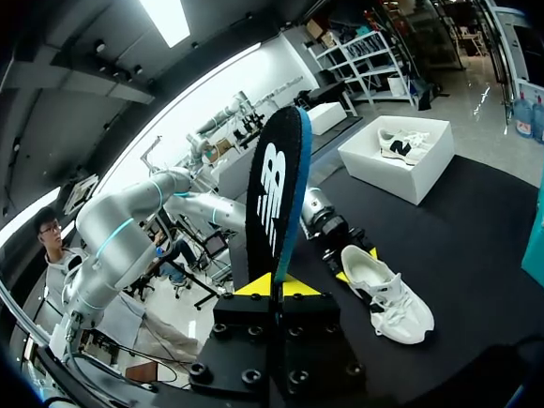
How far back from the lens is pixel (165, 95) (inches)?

It's 140 in away.

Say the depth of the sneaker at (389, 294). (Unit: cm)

31 cm, roughly.

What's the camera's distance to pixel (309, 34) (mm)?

Approximately 3479 mm.

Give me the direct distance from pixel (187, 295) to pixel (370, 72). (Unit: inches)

It's about 192 in.

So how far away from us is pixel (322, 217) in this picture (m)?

It's roughly 0.53 m from the lens.

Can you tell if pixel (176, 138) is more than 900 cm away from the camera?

No.

